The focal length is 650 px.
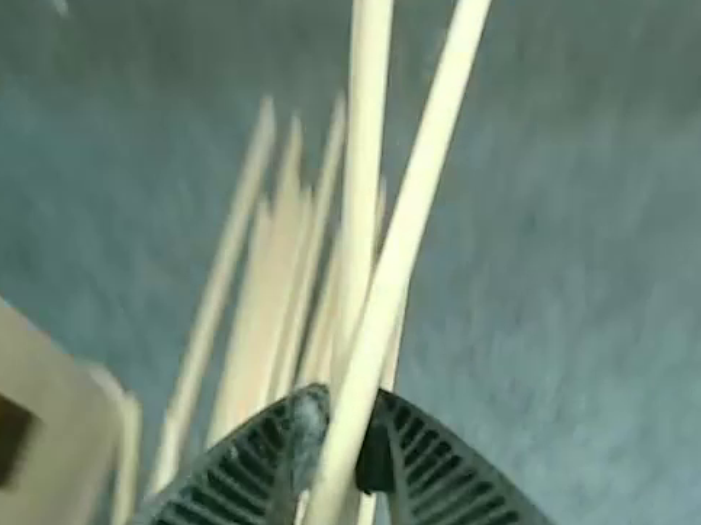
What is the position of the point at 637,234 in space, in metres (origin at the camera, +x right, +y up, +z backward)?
(0.140, 0.014, -0.313)

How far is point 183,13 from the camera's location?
14.81 inches

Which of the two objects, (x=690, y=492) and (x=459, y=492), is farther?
(x=690, y=492)

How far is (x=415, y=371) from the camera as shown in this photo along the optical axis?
0.918 feet

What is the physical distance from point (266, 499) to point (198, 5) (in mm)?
341

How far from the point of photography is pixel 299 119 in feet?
1.13

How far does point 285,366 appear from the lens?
27.9 centimetres

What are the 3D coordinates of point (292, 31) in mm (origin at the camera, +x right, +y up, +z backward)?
(-32, 129, -373)

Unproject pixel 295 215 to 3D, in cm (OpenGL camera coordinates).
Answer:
(-2.6, 2.3, -31.7)

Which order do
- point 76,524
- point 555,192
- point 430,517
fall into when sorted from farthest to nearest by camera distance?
point 555,192
point 76,524
point 430,517

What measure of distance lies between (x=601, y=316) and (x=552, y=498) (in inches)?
3.38

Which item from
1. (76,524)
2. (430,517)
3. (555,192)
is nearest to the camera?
(430,517)

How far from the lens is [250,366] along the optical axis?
0.28 m

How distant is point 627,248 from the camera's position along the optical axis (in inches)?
12.17

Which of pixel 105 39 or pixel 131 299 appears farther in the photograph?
pixel 105 39

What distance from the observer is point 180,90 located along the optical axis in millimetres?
352

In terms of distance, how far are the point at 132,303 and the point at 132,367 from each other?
0.03 meters

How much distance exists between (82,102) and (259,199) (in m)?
0.11

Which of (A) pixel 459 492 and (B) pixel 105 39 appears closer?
(A) pixel 459 492

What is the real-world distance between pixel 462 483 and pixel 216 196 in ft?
0.81

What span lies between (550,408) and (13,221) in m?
0.26

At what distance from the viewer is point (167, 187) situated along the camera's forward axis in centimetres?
32.4

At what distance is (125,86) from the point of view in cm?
35.3
